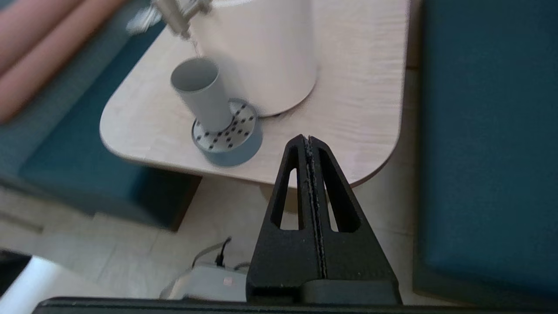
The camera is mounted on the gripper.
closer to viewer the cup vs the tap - the tap
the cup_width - 6 cm
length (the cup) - 12 cm
